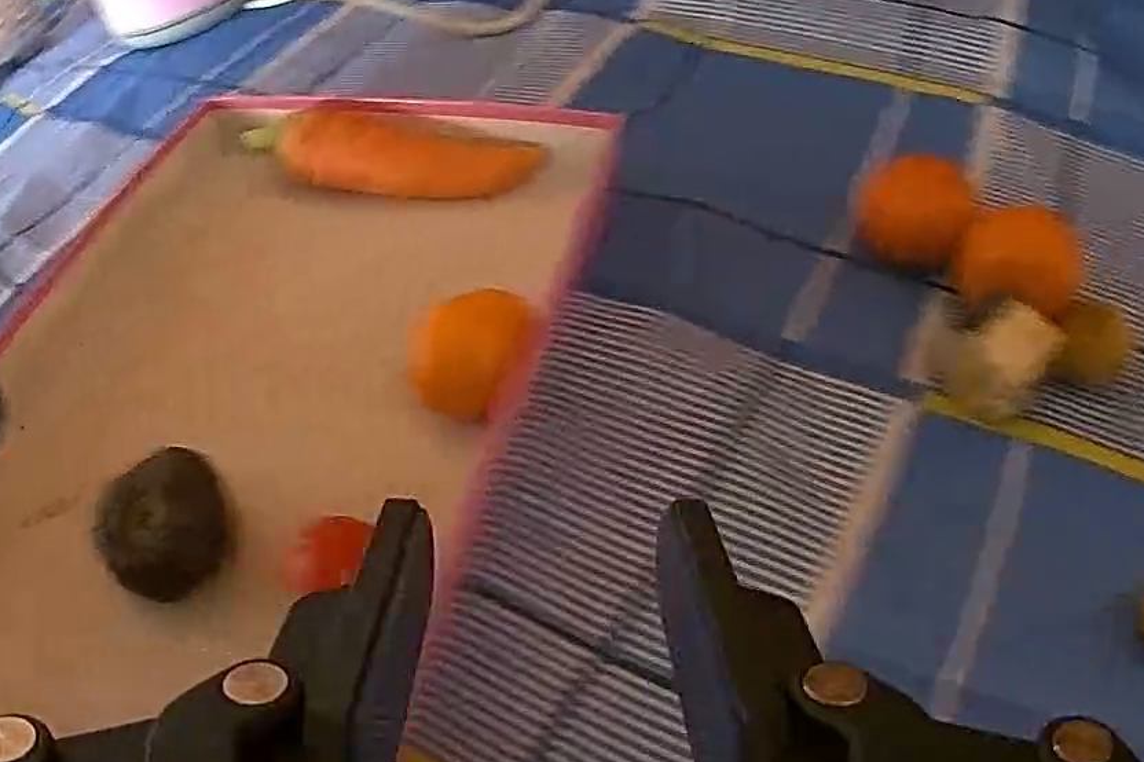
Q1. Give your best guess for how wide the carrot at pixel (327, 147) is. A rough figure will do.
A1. 3 centimetres

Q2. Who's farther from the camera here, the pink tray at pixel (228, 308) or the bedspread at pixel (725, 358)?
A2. the pink tray

